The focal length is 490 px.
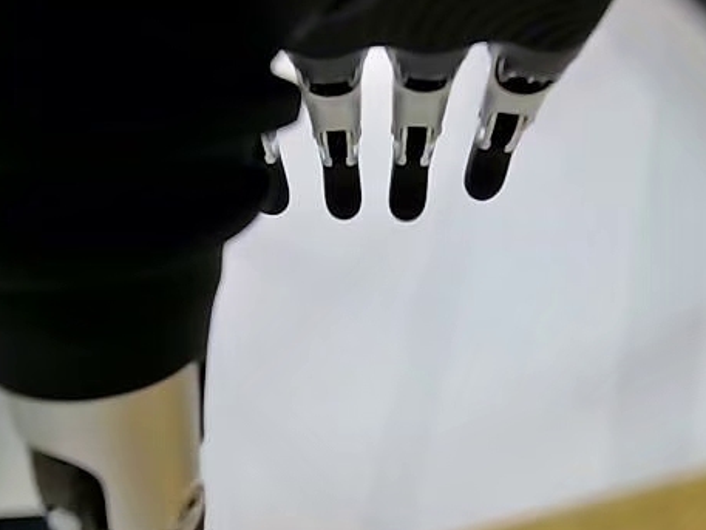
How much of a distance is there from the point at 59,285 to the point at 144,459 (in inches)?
2.22

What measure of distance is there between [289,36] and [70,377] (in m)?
0.044

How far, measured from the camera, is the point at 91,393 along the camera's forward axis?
5.9 centimetres

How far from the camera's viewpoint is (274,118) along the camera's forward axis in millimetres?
53

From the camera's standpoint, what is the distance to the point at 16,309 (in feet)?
0.154

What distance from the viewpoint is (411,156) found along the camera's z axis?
0.182 m

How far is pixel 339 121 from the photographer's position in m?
0.171

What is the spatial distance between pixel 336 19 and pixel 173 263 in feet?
0.110

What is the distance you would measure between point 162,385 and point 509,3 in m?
0.076

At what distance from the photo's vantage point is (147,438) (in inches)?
3.43

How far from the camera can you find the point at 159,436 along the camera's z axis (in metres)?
0.089

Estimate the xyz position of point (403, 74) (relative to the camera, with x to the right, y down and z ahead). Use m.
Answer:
(0.014, -0.054, 0.143)

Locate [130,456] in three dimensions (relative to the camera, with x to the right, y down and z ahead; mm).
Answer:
(-43, 37, 88)

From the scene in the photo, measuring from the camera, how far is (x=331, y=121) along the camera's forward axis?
0.561ft

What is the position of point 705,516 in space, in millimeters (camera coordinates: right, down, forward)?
(127, 91, 177)

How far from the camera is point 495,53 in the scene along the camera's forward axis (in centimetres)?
9.4
